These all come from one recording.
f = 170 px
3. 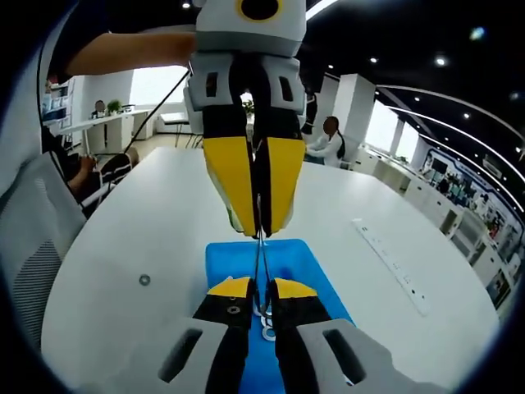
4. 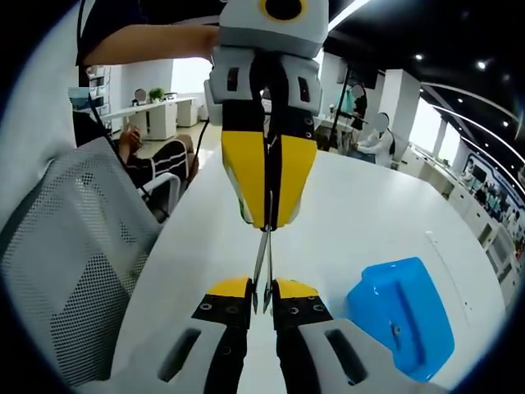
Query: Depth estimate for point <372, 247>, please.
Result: 9.8 inches
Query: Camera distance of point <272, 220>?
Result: 3.4 inches
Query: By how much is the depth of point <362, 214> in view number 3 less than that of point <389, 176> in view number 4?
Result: 5.7 inches
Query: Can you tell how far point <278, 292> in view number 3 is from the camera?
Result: 3.5 inches
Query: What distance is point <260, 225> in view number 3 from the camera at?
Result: 3.2 inches
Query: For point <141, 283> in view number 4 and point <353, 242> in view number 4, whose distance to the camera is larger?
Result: point <353, 242> in view number 4
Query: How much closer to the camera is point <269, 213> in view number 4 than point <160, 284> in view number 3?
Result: 3.1 inches
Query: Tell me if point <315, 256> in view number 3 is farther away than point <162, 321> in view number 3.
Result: yes
